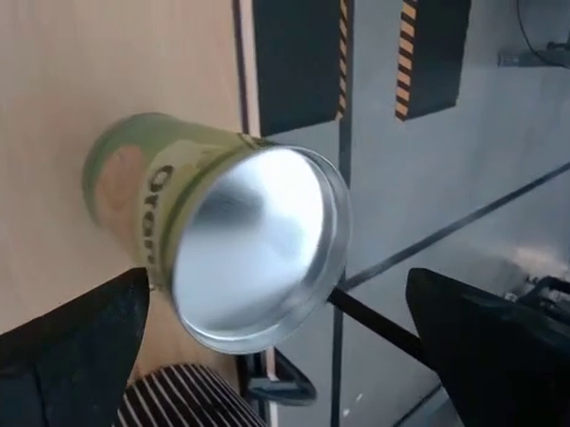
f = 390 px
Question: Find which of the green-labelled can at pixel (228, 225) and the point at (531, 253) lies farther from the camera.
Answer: the point at (531, 253)

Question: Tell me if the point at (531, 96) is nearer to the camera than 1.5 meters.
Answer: no

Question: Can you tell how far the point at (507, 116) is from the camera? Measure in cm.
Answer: around 244.7 centimeters

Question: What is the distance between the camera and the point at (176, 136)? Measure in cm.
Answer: around 13.1 centimeters

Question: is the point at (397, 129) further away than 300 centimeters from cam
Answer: no

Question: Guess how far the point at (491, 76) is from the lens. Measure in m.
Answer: around 2.166 meters

